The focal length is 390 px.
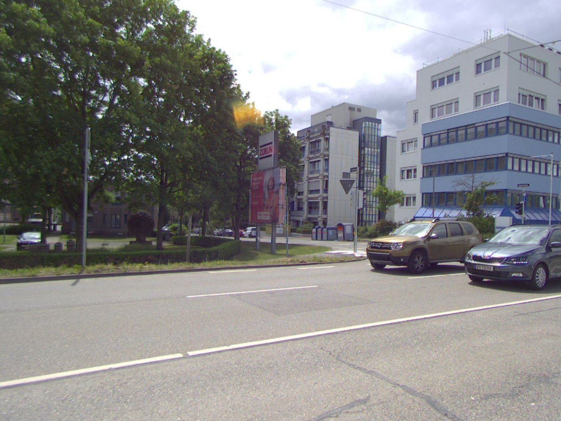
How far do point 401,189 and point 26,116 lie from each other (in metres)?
47.8

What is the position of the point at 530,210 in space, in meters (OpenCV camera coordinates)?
(27.07, 0.00, 42.26)

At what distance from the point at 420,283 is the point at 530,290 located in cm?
222

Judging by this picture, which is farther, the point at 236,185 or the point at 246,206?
the point at 236,185

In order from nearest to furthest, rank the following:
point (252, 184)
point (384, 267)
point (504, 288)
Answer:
point (504, 288)
point (384, 267)
point (252, 184)

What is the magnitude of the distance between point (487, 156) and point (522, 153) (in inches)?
146

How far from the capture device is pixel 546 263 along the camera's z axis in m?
9.18

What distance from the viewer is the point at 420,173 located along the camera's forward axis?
5069 cm

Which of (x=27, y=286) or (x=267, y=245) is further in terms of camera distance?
(x=267, y=245)

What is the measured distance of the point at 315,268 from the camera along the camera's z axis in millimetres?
11906

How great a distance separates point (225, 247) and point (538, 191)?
4042cm

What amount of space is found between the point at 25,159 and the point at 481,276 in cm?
1609

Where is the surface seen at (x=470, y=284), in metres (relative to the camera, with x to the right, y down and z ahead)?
(4.45, 1.66, 9.09)

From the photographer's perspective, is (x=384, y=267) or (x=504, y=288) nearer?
(x=504, y=288)

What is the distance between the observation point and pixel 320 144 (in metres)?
67.9

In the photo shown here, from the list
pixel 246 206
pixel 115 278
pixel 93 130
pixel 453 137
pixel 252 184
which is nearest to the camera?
pixel 115 278

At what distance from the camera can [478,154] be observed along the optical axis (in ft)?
143

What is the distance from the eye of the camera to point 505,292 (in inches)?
317

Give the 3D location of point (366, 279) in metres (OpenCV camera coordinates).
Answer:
(2.12, 1.64, 9.61)

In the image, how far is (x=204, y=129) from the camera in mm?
26914

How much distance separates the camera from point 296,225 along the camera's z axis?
67.0m

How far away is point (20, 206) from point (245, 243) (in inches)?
546

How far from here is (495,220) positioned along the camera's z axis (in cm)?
3295
